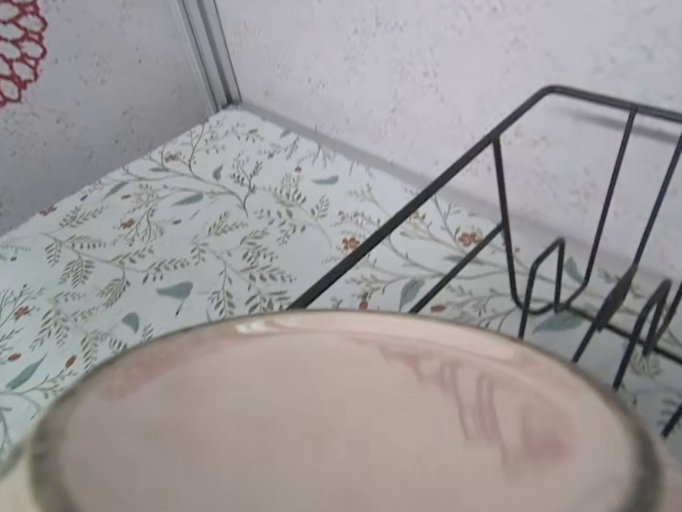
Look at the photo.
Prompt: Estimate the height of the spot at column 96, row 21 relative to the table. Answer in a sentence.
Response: It's 11.2 cm up.

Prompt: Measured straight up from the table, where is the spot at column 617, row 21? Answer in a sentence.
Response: It's 13.2 cm up.

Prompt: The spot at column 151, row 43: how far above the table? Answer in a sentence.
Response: It's 7.2 cm up.

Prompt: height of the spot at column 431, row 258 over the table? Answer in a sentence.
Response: It's 0.0 cm up.

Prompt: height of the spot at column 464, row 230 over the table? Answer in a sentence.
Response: It's 0.0 cm up.

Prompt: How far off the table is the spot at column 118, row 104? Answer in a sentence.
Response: Its height is 3.0 cm.

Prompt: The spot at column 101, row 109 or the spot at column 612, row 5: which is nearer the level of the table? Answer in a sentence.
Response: The spot at column 101, row 109 is lower.

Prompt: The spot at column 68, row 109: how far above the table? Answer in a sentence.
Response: Its height is 4.8 cm.

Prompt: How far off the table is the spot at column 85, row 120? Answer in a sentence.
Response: It's 3.0 cm up.

